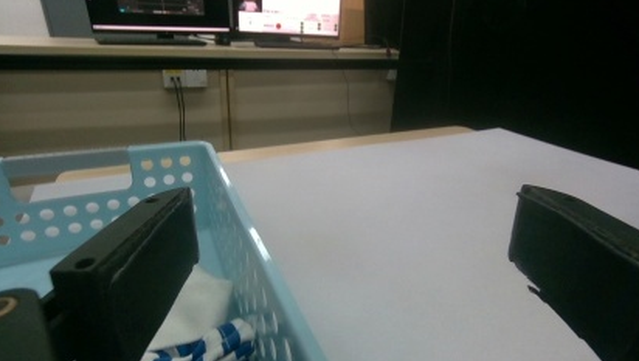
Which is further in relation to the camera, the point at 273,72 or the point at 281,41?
the point at 281,41

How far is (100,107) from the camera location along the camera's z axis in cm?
124.6

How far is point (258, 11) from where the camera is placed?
1660mm

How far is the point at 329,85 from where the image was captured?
167.0 cm

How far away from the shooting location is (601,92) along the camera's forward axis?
0.89 m

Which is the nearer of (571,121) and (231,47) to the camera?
(571,121)

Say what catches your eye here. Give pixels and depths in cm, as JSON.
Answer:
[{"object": "cloth", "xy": [203, 344], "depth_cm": 17.4}]

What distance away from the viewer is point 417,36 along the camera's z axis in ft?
4.55

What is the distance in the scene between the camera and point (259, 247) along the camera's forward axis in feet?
0.52

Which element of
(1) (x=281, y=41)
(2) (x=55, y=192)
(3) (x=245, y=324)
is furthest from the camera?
(1) (x=281, y=41)

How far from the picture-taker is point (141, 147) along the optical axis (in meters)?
0.28

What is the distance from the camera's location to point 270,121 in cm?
161.4

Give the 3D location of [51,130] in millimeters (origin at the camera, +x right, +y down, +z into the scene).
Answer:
(-966, -179, 1204)

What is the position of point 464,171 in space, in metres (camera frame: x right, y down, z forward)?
(0.202, -0.013, 0.469)

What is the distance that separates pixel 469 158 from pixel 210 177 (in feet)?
1.32

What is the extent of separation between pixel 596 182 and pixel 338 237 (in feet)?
1.30

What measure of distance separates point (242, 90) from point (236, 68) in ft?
0.37

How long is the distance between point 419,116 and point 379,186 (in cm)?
123.6
